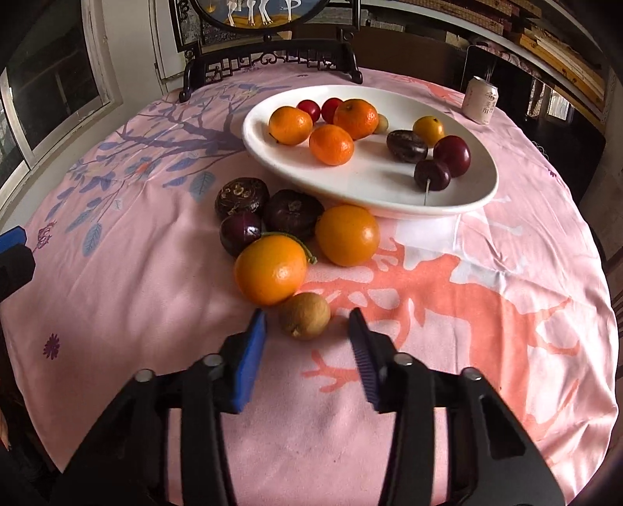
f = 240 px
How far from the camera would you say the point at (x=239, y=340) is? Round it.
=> 4 inches
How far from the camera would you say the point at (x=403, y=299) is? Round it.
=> 5 inches
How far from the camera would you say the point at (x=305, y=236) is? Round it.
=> 6 inches
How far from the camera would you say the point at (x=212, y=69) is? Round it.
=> 15 inches
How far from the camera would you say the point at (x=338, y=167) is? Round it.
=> 8 inches
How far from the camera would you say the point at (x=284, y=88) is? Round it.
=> 14 inches
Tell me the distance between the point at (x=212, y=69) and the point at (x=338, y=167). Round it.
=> 18 inches
